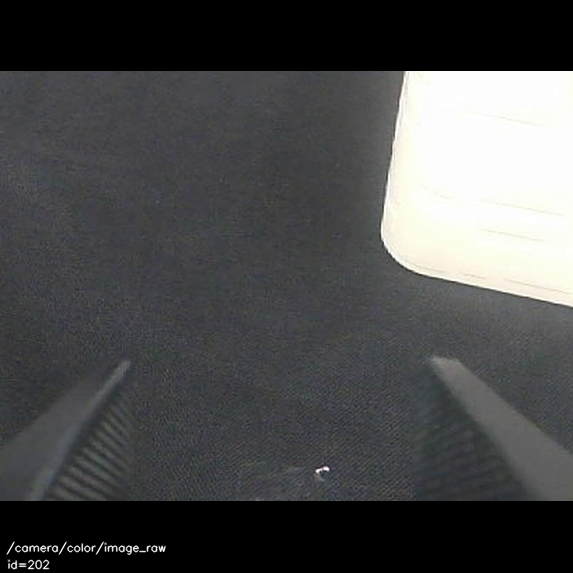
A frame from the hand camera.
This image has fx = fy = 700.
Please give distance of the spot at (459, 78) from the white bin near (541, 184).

7.7 centimetres

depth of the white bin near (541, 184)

35.6 centimetres

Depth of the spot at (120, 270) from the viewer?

42.6 centimetres

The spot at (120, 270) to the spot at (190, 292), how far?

4.6 centimetres

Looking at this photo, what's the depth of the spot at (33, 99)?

50.2 centimetres

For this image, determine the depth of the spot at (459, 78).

31.7 centimetres

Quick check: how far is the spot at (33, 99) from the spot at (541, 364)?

38.8 centimetres

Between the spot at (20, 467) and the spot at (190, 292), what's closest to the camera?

the spot at (20, 467)

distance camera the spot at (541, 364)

41.8 centimetres

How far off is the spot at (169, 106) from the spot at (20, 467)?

45.7 centimetres

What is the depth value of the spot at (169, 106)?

51.2 centimetres

